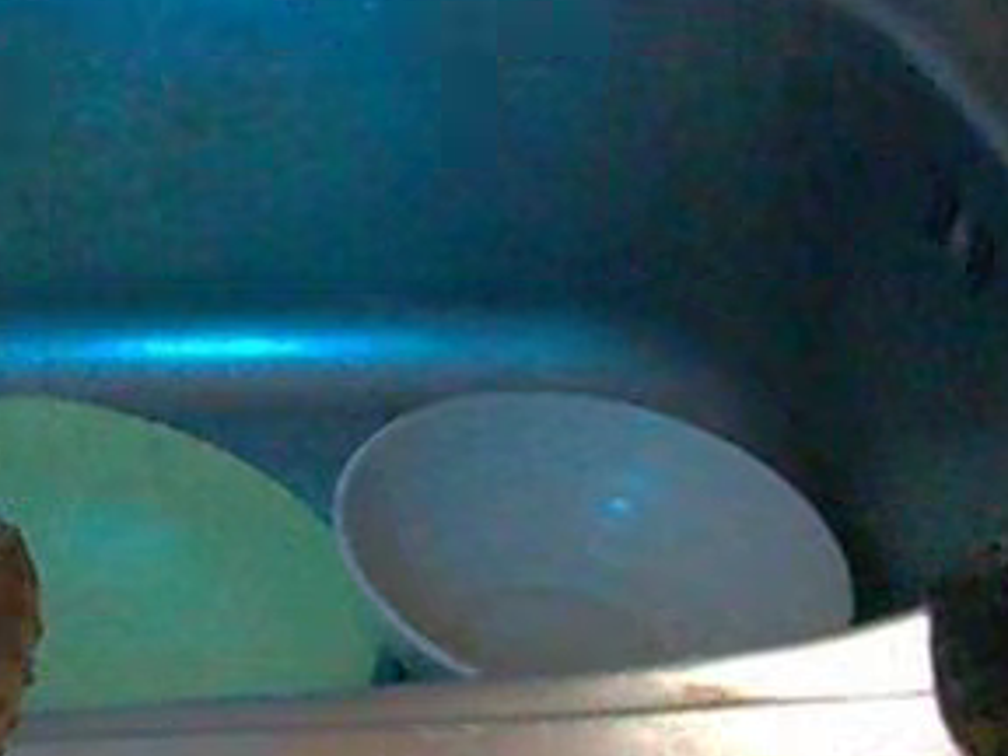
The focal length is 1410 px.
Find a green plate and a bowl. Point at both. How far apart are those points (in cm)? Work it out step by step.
Green plate: pixel (194, 586), depth ≈ 46.6 cm
Bowl: pixel (519, 533), depth ≈ 46.1 cm
Gap across the image ≈ 10.9 cm
Depth gap = 46.6 - 46.1 = 0.5 cm
Distance = sqrt(gap across the image^2 + depth gap^2) = sqrt(10.9^2 + 0.5^2) = 10.9 cm
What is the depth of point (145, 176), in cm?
53.9
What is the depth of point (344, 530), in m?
0.43
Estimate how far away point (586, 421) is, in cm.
49.3
